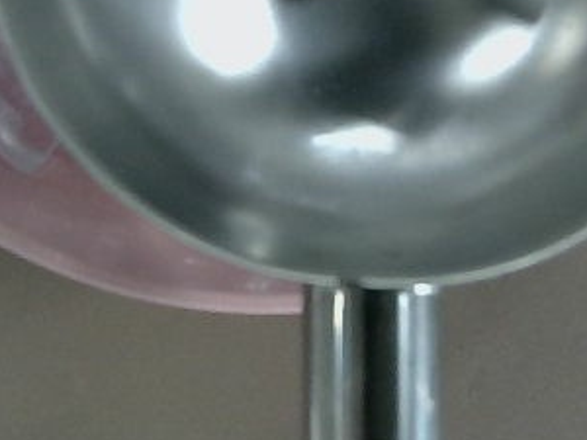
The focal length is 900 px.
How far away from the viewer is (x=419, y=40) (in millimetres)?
131

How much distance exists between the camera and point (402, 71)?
130 millimetres

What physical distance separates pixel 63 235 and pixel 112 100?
0.053 m

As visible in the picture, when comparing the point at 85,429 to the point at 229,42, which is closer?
the point at 229,42

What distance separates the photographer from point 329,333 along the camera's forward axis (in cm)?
11.1

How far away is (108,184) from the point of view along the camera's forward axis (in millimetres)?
113

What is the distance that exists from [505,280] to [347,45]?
159 millimetres

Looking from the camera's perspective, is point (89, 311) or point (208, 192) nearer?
point (208, 192)

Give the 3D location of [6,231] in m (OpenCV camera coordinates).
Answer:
(-0.051, 0.002, 0.160)

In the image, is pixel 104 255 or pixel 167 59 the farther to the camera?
pixel 104 255

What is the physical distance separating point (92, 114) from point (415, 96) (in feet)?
0.149

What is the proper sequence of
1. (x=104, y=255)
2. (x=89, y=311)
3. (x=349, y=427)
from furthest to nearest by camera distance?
(x=89, y=311)
(x=104, y=255)
(x=349, y=427)

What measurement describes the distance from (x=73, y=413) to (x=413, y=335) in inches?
6.93

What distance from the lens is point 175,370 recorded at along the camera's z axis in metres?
0.265

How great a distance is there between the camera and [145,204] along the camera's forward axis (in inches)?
4.47

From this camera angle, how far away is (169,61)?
0.127 meters

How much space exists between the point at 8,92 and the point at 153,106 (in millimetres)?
74

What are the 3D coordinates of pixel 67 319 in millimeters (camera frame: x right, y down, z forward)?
(-65, 28, 260)

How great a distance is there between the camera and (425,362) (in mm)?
113

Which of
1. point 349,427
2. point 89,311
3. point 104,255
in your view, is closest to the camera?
point 349,427

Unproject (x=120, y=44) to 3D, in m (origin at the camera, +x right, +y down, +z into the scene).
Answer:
(-0.024, -0.025, 0.124)

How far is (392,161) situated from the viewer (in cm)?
12.6
